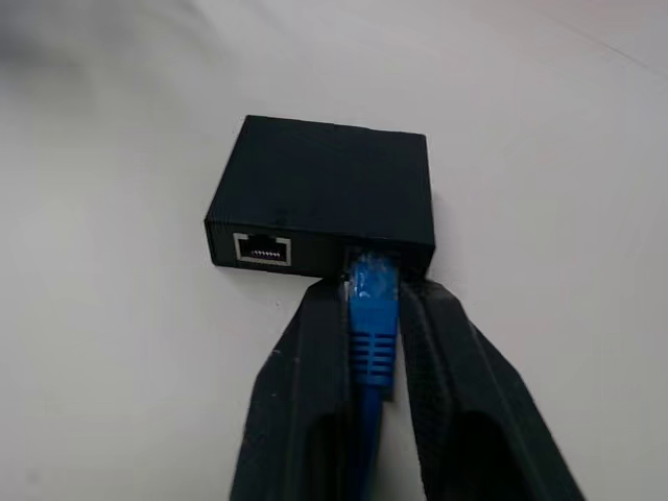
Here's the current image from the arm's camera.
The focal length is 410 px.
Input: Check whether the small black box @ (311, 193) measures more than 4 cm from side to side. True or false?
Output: True.
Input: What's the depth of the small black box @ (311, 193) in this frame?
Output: From the viewpoint of this photo, the small black box @ (311, 193) is 0.106 m away.
